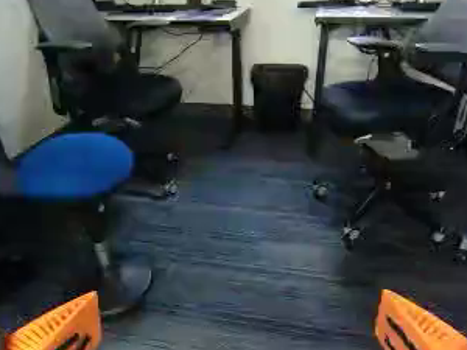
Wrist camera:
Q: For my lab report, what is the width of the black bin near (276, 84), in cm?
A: Roughly 31.0 cm.
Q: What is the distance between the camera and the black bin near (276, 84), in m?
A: Roughly 2.404 m.
